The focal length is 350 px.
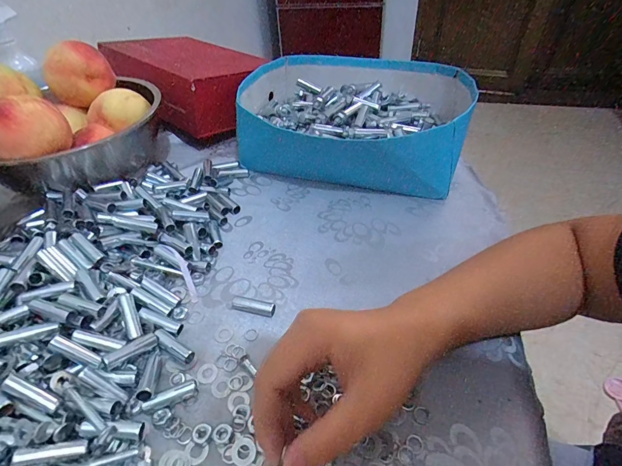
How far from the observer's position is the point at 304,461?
18.2 centimetres

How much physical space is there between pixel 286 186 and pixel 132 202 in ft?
0.602

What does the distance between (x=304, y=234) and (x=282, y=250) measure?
0.115ft

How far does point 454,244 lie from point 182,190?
0.331 metres

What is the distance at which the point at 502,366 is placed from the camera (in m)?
0.277

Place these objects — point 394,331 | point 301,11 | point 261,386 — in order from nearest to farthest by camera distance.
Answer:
point 261,386
point 394,331
point 301,11

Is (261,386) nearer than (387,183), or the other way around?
(261,386)

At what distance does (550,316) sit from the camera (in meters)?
0.287

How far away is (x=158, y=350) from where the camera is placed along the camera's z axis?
0.292 metres

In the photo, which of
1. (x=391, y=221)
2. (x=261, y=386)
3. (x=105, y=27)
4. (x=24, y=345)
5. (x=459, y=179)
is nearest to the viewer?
(x=261, y=386)

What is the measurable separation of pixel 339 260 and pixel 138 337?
0.196 metres

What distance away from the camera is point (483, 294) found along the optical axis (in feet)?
0.839

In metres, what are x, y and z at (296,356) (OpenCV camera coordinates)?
(-0.008, 0.067, 0.193)

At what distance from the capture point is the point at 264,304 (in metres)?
0.319

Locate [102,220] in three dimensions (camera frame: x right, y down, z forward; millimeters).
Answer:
(-213, -13, 362)

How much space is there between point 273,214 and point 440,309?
242 mm

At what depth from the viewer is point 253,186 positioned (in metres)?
0.469

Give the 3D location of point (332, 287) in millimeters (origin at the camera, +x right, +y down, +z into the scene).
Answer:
(21, 53, 342)

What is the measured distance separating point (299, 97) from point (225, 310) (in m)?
0.353

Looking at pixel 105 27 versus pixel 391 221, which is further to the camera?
pixel 105 27

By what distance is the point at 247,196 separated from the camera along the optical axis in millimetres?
452

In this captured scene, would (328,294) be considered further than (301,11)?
No

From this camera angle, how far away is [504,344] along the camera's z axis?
29.0 cm
